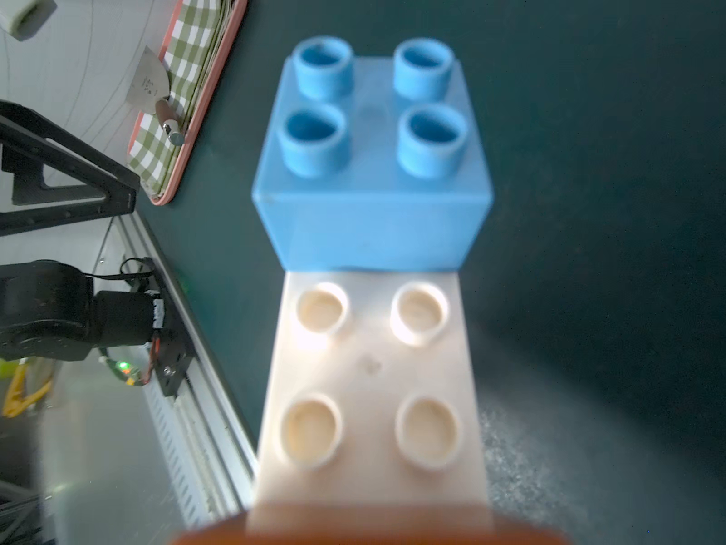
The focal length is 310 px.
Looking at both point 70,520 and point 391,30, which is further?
point 70,520

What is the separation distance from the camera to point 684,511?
124mm

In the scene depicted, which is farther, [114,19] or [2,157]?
[114,19]

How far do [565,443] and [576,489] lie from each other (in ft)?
0.06

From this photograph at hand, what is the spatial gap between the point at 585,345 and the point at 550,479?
0.206 ft

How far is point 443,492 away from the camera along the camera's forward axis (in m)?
0.05

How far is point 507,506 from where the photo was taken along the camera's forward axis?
0.16 m

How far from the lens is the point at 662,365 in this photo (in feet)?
0.44

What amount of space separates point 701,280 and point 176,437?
45.2 cm

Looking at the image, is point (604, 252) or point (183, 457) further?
point (183, 457)

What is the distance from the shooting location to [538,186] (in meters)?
0.17

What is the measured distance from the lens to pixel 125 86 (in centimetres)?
49.4

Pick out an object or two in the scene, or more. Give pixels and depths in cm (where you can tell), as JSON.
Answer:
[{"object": "light-blue brick", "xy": [372, 156], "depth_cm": 5.9}, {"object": "white bar", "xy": [370, 387]}]

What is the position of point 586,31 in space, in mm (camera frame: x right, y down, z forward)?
(121, -122, 165)

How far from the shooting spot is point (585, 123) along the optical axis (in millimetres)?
160

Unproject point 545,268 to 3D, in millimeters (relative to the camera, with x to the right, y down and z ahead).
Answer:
(96, -2, 162)

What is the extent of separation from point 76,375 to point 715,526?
0.85 meters

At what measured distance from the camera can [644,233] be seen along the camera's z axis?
141 mm
